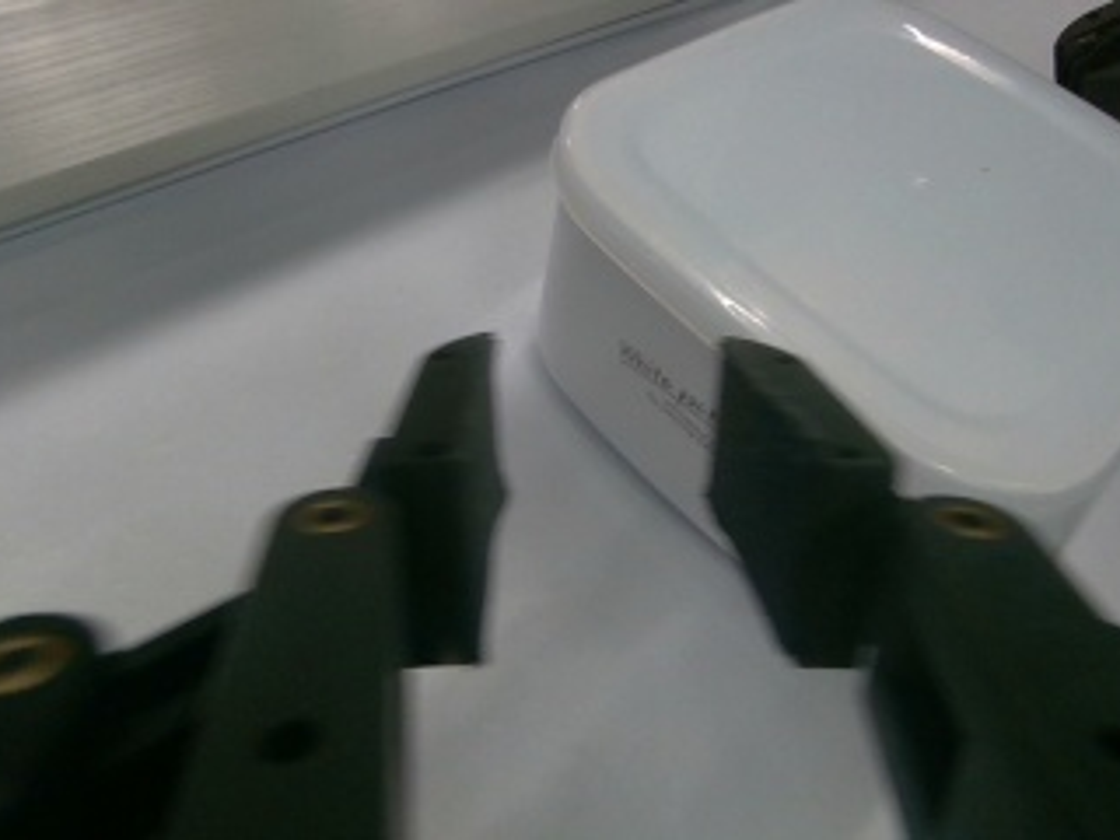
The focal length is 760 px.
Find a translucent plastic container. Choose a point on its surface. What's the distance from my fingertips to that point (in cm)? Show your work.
Where the fingertips would meet: at (624, 434), depth ≈ 11.2 cm
Translucent plastic container: at (852, 201), depth ≈ 14.1 cm
Ahead = object depth − fingertip depth = 14.1 − 11.2 = 2.9 cm
Right of the fingertips ≈ 4.5 cm
Down from the fingertips ≈ -4.3 cm
Straight-line distance = √(ahead² + right² + down²) = √(2.9² + 4.5² + (-4.3)²) = 6.9 cm
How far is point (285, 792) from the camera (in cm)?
4.8
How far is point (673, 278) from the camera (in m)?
0.126
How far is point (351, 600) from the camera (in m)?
0.065
